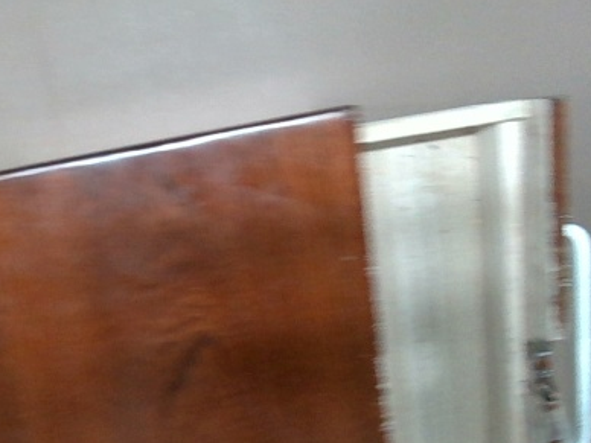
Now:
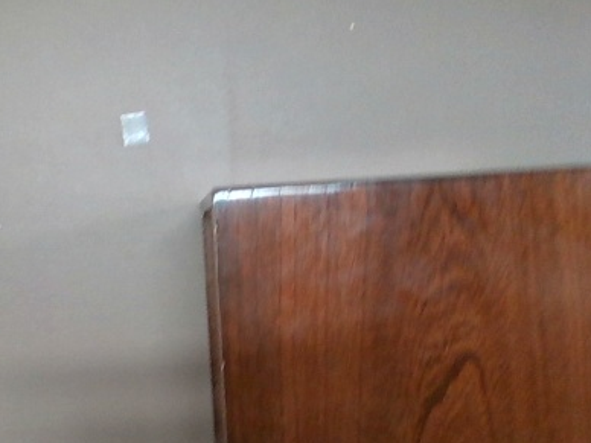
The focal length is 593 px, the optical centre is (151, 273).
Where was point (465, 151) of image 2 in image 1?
[305, 74]
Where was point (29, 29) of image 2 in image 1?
out of view
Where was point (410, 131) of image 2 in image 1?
[241, 60]
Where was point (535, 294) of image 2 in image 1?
[268, 266]
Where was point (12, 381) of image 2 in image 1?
out of view
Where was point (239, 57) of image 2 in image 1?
[43, 2]
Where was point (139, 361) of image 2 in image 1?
out of view
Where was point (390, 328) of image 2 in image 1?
[117, 315]
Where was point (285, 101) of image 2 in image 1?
[99, 44]
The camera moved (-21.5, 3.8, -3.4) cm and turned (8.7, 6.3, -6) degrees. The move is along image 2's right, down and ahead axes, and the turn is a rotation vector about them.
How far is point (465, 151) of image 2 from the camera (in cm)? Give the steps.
Same point in image 1: (305, 74)
Lens distortion: small
Without the rotation = (305, 74) rotated by (-8.7, -6.3, 6) degrees = (247, 186)
Disparity in x = 247 − 465 = -218 px
Pixels from centre = 247 − 151 = 96 px
Depth = (focal length × move right − pixels from centre × move ahead) ÷ disparity = (593 × (-21.5) − 96 × (-3.4)) ÷ (-218) = (-12749.5 − (-326.4)) ÷ (-218) = -12423.1 ÷ (-218) = 57.0 cm
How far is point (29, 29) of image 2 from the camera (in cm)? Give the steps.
Same point in image 1: out of view, so can't triangulate
Depth by eye ≈ 56.9 cm
